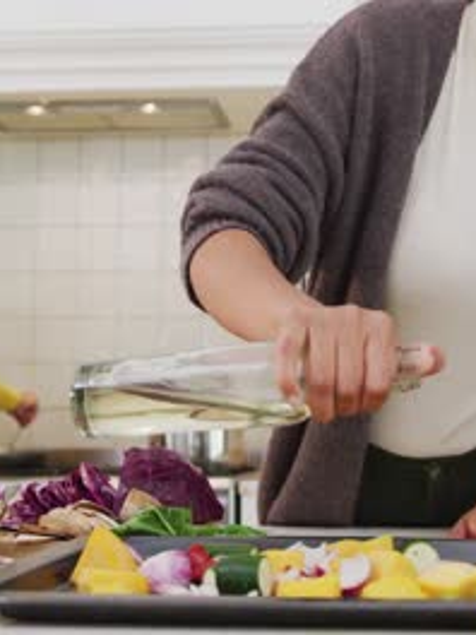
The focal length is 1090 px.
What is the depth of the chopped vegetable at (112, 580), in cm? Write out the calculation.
Endpoints: (74, 582), (148, 583)
Physical span ~ 4.1 cm
Apparent span = sqrt((148 - 74)**2 + (583 - 582)**2) = 74 px
Distance from the camera = focal length * physical span / apparent span = 1090 * 4.1 / 74 = 60.4 cm
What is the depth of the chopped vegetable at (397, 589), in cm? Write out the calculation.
Endpoints: (359, 594), (426, 594)
Physical span ~ 3.6 cm
Apparent span = 426 - 359 = 67 px
Distance from the camera = focal length * physical span / apparent span = 1090 * 3.6 / 67 = 58.6 cm
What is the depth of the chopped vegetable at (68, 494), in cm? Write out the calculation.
Endpoints: (5, 507), (123, 494)
Physical span ~ 10.2 cm
Apparent span = sqrt((123 - 5)**2 + (507 - 494)**2) = 119 px
Distance from the camera = focal length * physical span / apparent span = 1090 * 10.2 / 119 = 93.4 cm
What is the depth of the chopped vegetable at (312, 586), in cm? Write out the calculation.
Endpoints: (275, 586), (340, 586)
Physical span ~ 3.5 cm
Apparent span = 340 - 275 = 65 px
Distance from the camera = focal length * physical span / apparent span = 1090 * 3.5 / 65 = 58.7 cm
